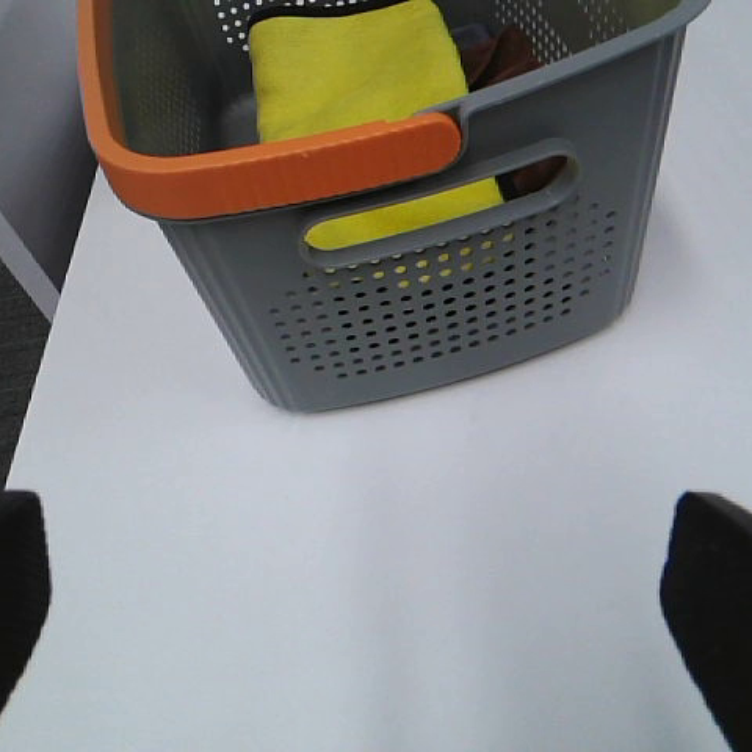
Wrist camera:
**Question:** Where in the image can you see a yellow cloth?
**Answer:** [364, 80]

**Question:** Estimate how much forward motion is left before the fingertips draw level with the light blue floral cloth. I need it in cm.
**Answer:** no light blue floral cloth in view

